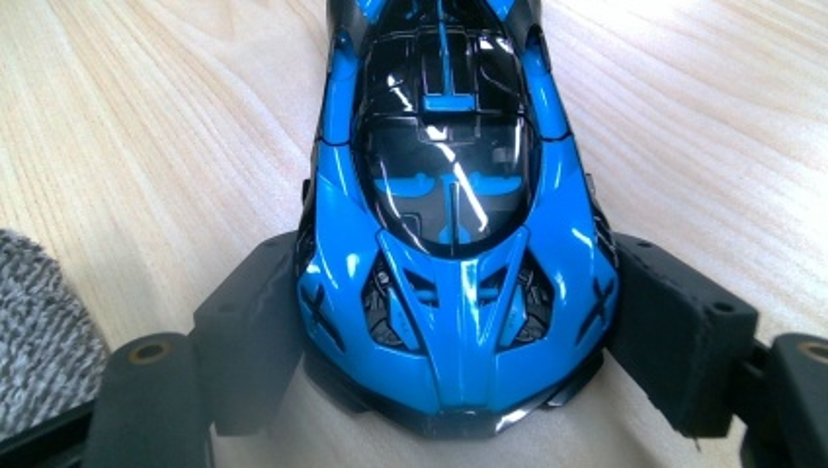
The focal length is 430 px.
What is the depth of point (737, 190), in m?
0.124
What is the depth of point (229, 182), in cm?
12.7
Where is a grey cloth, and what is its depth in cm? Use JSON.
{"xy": [73, 355], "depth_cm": 8.4}
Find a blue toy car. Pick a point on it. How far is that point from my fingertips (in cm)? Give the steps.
Where the fingertips would meet: pixel (446, 258), depth: about 11.2 cm
Blue toy car: pixel (455, 258), depth: about 7.8 cm
Ahead = object depth - fingertip depth = 7.8 - 11.2 = -3.4 cm
Right of the fingertips: about -0.1 cm
Down from the fingertips: about -0.2 cm
Total distance = sqrt(ahead^2 + right^2 + down^2) = sqrt((-3.4)^2 + (-0.1)^2 + (-0.2)^2) = 3.4 cm
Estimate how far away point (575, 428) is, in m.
0.093
